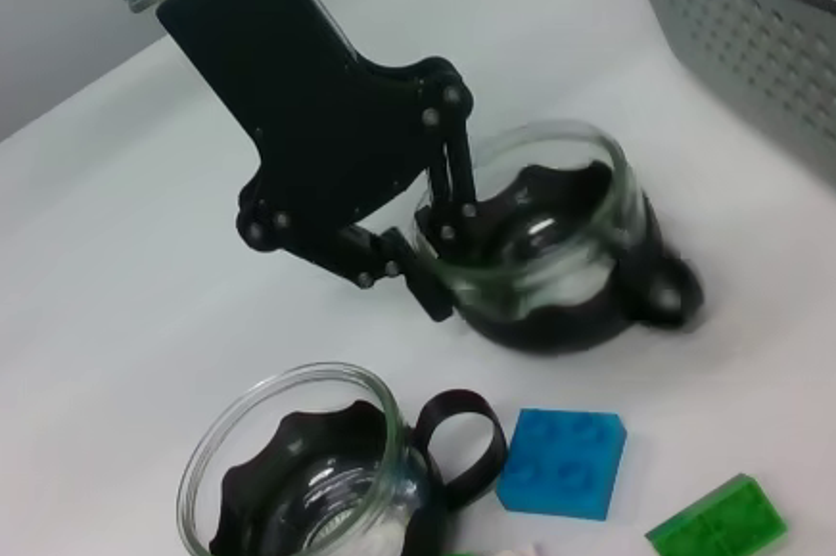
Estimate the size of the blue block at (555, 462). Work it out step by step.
True size ≈ 3.2 cm
Edges: (508, 457), (619, 469)
Size in the image = √((619 − 508)² + (469 − 457)²) = 112 px
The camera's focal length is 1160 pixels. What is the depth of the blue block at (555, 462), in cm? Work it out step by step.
Depth = focal length × true size / size in the image = 1160 × 3.2 / 112 = 33.1 cm
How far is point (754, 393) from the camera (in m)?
0.34
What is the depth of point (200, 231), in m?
0.57
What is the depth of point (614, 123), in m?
0.47
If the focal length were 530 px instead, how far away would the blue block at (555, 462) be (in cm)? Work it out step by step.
Depth = focal length × true size / size in the image = 530 × 3.2 / 112 = 15.1 cm
